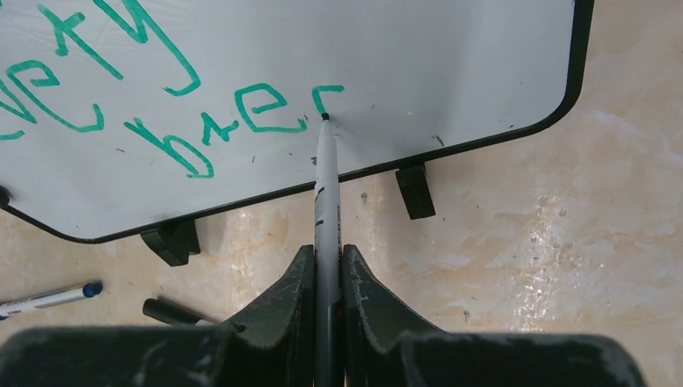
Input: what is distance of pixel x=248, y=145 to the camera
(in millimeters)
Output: ~181 mm
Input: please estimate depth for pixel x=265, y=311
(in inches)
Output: ~3.1 in
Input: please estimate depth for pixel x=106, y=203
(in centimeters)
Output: ~21.6 cm
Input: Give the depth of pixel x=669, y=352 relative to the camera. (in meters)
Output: ~0.177 m
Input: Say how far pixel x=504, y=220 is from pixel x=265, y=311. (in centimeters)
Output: ~15.3 cm
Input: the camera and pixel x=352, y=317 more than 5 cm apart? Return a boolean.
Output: true
